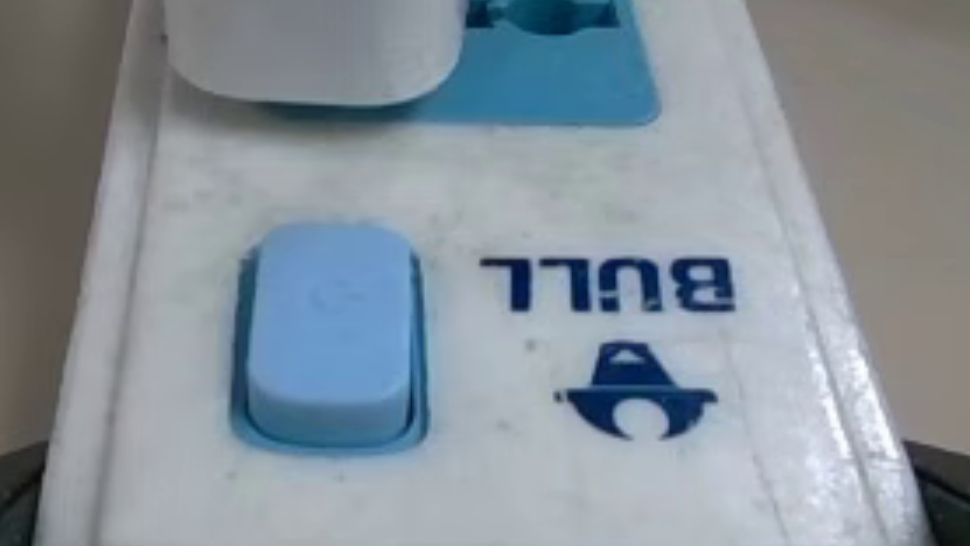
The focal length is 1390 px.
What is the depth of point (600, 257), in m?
0.10
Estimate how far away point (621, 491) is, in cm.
8.7
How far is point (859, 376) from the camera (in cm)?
9.5
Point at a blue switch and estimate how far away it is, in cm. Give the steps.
Position in the image: (330, 355)
Endpoints: (239, 337), (421, 337)
Apparent span = 421 − 239 = 182 px
Actual span ≈ 1.2 cm
Distance = focal length × actual span / apparent span = 1390 × 1.2 / 182 = 9.2 cm
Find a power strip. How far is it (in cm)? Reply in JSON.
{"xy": [477, 456], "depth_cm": 8.9}
